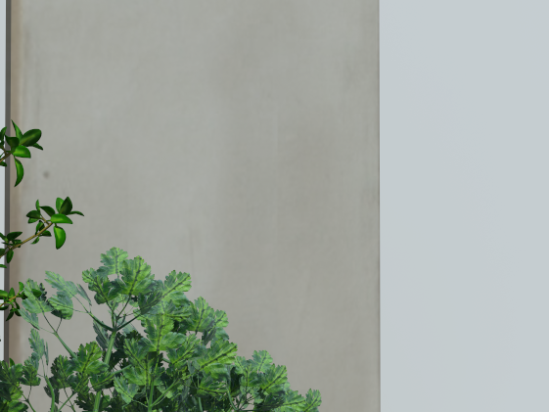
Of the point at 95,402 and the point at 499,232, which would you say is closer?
the point at 95,402

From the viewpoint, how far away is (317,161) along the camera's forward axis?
1.48 metres

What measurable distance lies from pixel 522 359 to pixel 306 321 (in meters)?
0.63

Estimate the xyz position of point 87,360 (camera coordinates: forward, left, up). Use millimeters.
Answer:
(372, 77, -62)

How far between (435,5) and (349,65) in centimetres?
31

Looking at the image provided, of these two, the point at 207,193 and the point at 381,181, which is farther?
the point at 381,181

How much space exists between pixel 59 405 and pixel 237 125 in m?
0.48

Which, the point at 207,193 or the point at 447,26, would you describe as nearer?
the point at 207,193

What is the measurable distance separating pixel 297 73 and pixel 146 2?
29 cm

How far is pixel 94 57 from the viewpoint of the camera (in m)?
1.25

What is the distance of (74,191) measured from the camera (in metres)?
1.27

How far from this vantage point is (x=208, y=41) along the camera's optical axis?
1.34m

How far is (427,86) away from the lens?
1690mm

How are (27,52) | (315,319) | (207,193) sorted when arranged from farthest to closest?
(315,319) > (207,193) > (27,52)

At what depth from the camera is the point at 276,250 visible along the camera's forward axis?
1457mm

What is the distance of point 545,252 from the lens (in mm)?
1913

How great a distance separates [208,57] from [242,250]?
1.04 ft

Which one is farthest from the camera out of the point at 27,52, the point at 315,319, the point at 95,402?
the point at 315,319

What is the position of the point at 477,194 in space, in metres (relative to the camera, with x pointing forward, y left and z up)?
(1.79, -0.42, 0.02)

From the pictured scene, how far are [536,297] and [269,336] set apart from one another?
72cm

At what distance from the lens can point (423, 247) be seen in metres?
1.74

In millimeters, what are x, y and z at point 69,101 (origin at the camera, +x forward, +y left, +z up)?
(1245, 296, 150)

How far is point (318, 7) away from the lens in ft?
4.70
